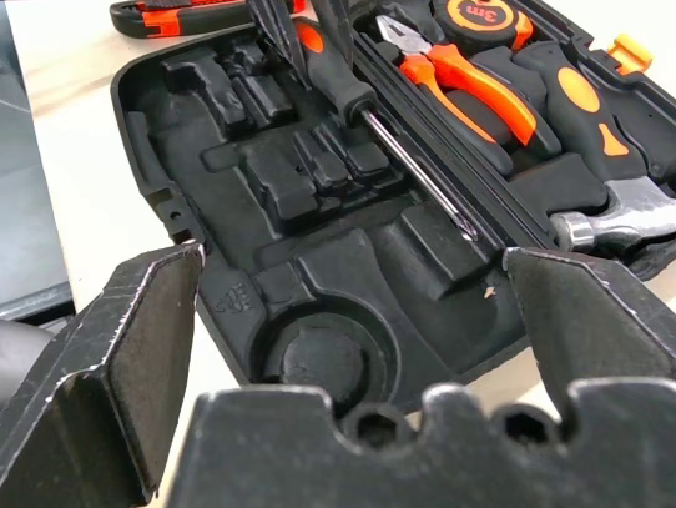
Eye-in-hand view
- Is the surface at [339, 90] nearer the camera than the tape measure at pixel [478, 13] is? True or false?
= true
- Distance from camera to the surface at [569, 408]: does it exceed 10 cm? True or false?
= false
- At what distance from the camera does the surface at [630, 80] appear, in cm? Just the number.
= 29.0
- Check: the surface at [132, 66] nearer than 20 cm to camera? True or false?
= false
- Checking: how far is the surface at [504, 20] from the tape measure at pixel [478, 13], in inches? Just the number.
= 0.7
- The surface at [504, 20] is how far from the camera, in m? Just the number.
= 0.318
